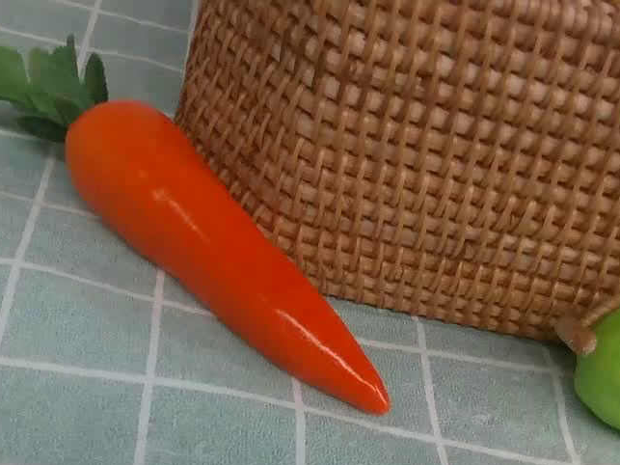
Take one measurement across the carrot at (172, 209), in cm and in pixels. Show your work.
Real span ≈ 4.0 cm
Opposite edges: (139, 253), (207, 166)
Span in the image = √((207 − 139)² + (253 − 166)²) = 110 px
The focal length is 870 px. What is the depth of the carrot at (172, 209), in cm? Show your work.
Distance from the camera = focal length × real span ÷ span in the image = 870 × 4.0 ÷ 110 = 31.6 cm
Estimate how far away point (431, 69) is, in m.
0.254
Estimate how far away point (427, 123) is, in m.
0.265
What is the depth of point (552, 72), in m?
0.252
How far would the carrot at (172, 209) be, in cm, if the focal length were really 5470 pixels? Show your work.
Distance from the camera = focal length × real span ÷ span in the image = 5470 × 4.0 ÷ 110 = 198.9 cm
